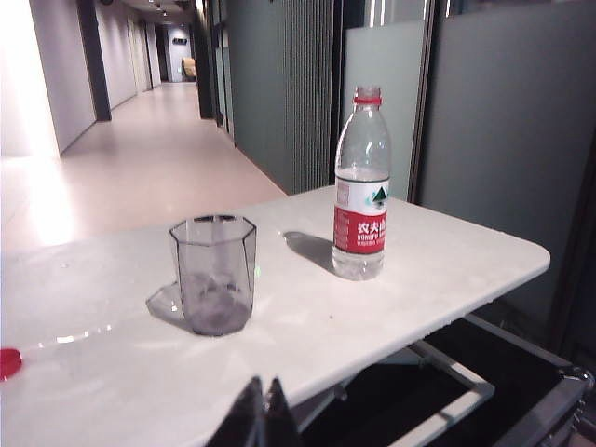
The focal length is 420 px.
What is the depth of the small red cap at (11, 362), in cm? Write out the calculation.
Physical span ≈ 2.6 cm
Edges: (11, 347), (11, 376)
Span in the image = 376 - 347 = 29 px
Distance = focal length × physical span / span in the image = 420 × 2.6 / 29 = 37.7 cm
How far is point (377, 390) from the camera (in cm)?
66.8
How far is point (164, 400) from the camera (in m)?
0.34
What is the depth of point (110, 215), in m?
2.94
